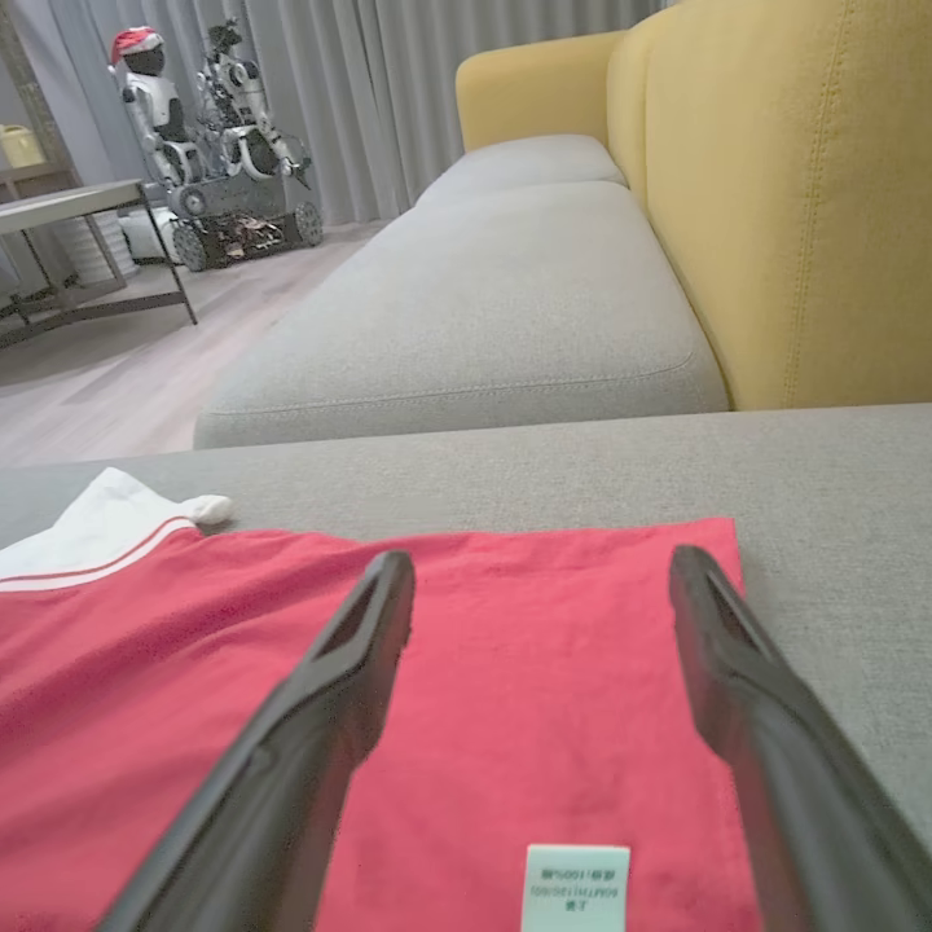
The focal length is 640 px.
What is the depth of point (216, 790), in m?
0.065
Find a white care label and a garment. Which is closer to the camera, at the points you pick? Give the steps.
White care label: pixel (574, 871), depth ≈ 16.1 cm
Garment: pixel (21, 729), depth ≈ 25.1 cm
Comparison: 16.1 < 25.1
Closer to the camera: white care label
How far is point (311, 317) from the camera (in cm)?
78.9
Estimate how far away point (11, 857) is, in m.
0.214
